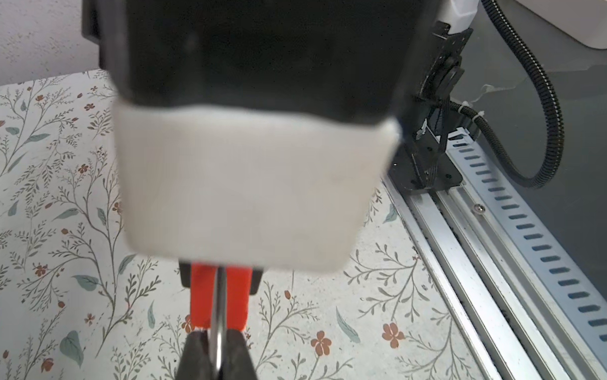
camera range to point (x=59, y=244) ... 34.6 centimeters
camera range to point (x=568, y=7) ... 61.4 centimeters
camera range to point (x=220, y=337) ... 8.7 centimeters
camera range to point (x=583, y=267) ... 40.4 centimeters
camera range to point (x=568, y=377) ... 34.8 centimeters
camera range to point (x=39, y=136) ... 43.1 centimeters
